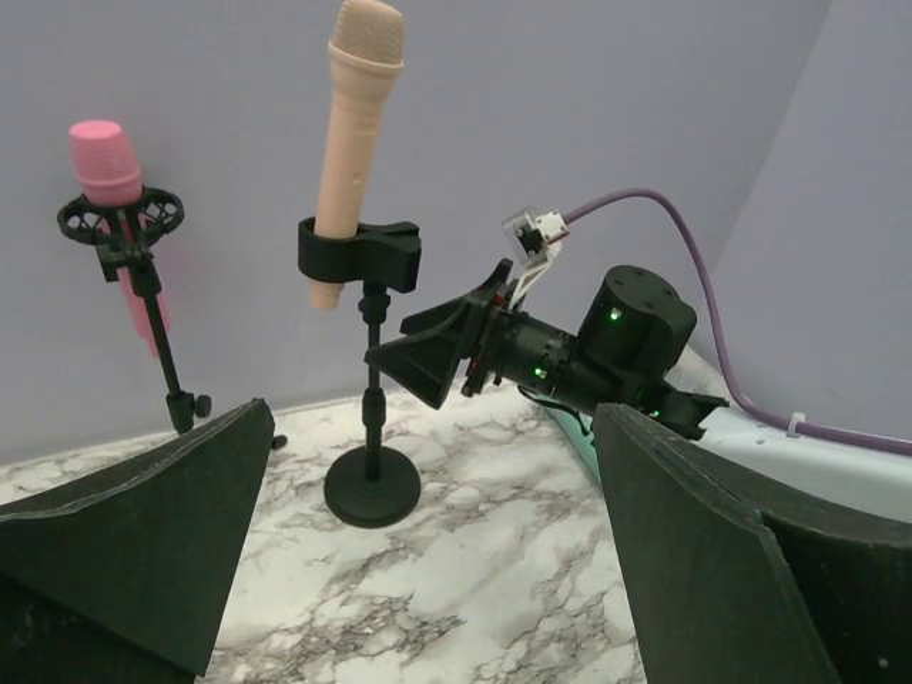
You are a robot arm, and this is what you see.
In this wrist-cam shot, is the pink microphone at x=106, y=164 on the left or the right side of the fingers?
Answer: left
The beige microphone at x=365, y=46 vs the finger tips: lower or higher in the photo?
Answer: higher
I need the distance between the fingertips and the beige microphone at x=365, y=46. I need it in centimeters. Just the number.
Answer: 29.5
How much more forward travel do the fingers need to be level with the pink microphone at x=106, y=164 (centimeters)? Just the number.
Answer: 30.6
